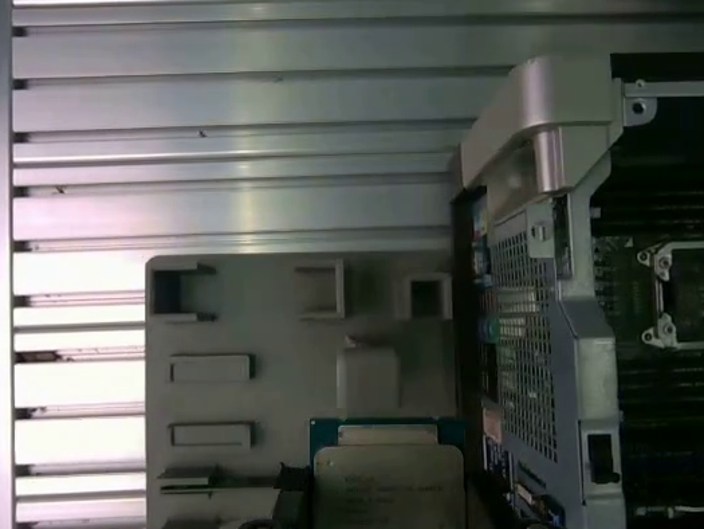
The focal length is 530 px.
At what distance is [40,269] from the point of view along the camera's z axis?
378 mm

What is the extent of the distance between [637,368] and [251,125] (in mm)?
323

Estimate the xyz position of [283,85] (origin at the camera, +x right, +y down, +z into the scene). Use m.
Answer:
(-0.050, -0.130, 0.393)

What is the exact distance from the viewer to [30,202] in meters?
0.382

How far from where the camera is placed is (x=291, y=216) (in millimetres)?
385

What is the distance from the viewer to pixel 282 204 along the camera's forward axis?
385 mm

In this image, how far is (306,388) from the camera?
0.368 metres

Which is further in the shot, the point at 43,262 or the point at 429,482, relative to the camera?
the point at 43,262

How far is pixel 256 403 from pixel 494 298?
6.91 inches

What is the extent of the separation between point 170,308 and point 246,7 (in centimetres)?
22.7

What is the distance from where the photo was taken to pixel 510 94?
0.242 metres

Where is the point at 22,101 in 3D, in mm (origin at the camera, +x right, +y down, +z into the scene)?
(-239, -118, 388)

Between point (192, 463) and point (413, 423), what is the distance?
0.850 ft

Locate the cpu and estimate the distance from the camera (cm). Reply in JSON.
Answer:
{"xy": [389, 513], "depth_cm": 14.6}

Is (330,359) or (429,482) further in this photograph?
(330,359)

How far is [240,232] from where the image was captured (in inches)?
15.09

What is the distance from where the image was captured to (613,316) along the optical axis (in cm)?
36.6
